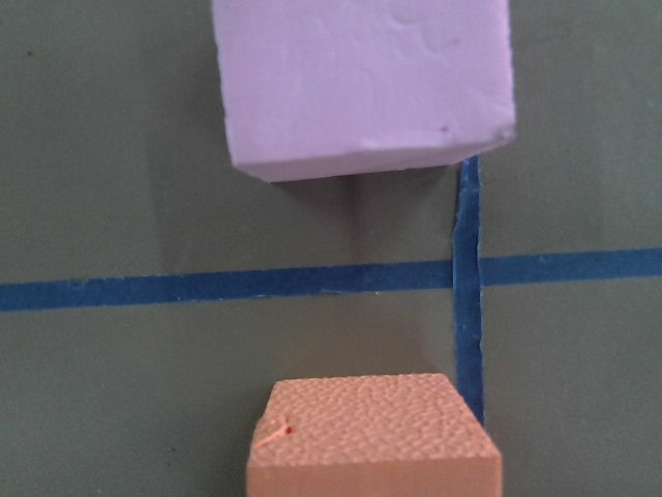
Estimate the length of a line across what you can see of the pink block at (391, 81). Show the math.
Real size: about 6.3 cm
Opposite edges: (221, 92), (512, 74)
Apparent size = sqrt((512 - 221)^2 + (92 - 74)^2) = 292 px
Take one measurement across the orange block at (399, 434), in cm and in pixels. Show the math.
Real size: about 5.8 cm
Opposite edges: (253, 434), (487, 434)
Apparent size = 487 - 253 = 234 px
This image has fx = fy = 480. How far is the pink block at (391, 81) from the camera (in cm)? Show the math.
Distance from the camera = focal length * real size / apparent size = 480 * 6.3 / 292 = 10.4 cm
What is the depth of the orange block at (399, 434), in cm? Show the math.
Distance from the camera = focal length * real size / apparent size = 480 * 5.8 / 234 = 11.9 cm
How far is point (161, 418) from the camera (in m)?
0.170
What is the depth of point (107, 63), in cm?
16.1
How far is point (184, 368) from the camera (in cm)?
16.9
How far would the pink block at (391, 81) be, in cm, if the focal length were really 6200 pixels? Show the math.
Distance from the camera = focal length * real size / apparent size = 6200 * 6.3 / 292 = 133.8 cm
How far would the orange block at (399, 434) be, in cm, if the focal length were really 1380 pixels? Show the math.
Distance from the camera = focal length * real size / apparent size = 1380 * 5.8 / 234 = 34.2 cm
